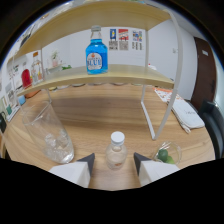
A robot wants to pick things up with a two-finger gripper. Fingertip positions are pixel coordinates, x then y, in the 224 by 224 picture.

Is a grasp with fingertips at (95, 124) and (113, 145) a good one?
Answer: No

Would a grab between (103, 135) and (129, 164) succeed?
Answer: Yes

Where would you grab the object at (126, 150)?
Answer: [[96, 147], [136, 150]]

